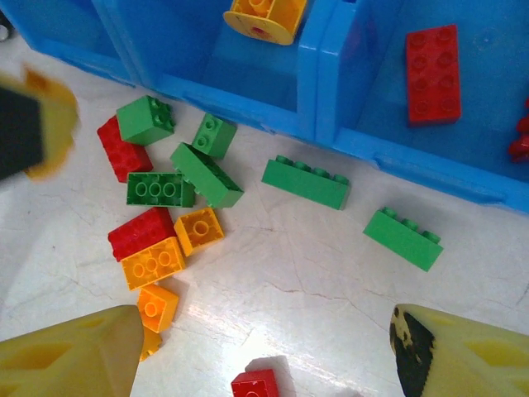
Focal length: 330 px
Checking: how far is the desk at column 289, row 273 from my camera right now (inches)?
approximately 10.8 inches
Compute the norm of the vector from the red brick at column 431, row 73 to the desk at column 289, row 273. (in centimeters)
approximately 18.4 centimeters
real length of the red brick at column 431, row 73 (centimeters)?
approximately 6.6 centimeters
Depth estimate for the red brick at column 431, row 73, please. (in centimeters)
approximately 22.2 centimeters
